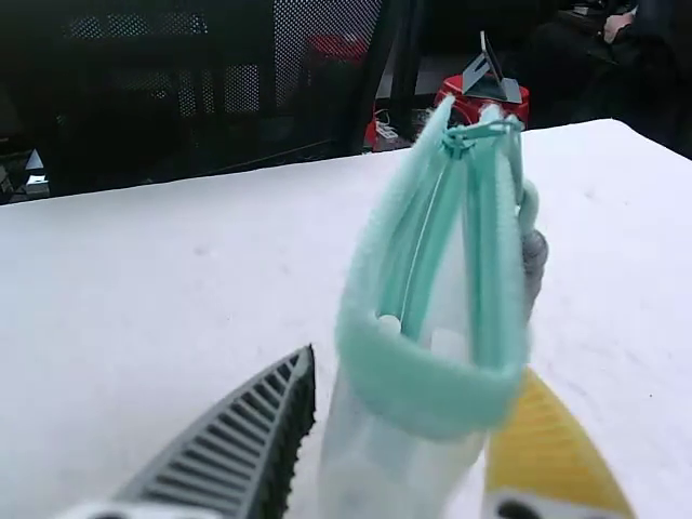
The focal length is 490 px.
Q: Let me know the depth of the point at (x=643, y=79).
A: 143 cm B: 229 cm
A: A
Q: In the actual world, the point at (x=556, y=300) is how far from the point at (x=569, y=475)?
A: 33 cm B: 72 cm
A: A
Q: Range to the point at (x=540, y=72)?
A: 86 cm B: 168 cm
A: B
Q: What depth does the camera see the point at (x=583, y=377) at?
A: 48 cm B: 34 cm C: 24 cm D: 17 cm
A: B
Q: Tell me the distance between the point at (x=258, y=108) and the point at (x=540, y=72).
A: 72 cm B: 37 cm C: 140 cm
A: C
